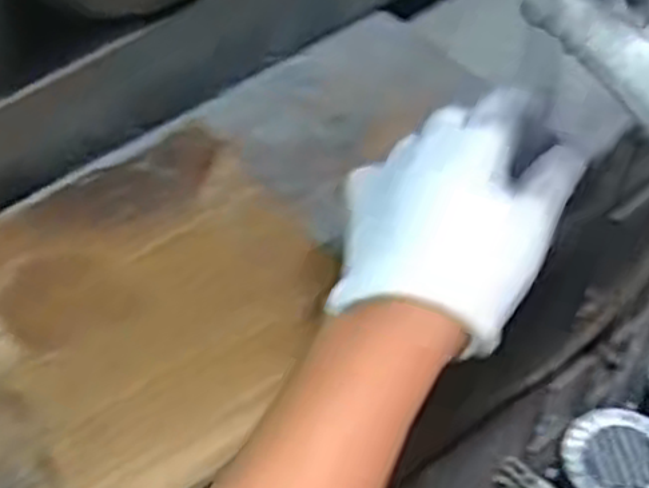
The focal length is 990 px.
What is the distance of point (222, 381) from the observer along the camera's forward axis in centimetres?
49.2

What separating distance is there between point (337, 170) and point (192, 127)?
0.094 metres

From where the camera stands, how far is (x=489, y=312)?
0.416 metres

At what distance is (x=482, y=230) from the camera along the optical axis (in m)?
0.427

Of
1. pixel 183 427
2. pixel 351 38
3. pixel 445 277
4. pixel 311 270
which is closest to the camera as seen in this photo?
pixel 445 277

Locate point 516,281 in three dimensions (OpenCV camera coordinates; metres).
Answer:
(0.081, 0.016, 0.425)

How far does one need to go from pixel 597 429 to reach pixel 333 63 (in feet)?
1.201

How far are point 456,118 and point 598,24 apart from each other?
0.075 meters

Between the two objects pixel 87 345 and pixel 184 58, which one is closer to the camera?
pixel 87 345

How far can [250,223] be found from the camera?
1.827ft

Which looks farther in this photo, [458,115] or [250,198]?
[250,198]

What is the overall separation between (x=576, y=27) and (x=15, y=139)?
1.108ft

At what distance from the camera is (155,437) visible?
47.3 centimetres

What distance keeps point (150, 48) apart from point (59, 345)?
244 mm

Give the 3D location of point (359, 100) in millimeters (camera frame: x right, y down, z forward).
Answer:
(21, -87, 612)

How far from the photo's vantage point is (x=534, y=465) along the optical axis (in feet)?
2.620

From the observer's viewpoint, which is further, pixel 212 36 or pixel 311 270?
pixel 212 36

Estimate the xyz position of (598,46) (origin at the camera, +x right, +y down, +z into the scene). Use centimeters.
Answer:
(12.1, -8.7, 45.1)

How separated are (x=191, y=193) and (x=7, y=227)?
10.8cm

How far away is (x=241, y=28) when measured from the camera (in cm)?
65.9

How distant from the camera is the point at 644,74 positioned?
1.446 feet

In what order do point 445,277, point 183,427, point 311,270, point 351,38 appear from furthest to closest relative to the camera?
1. point 351,38
2. point 311,270
3. point 183,427
4. point 445,277

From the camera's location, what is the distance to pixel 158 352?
0.507 m
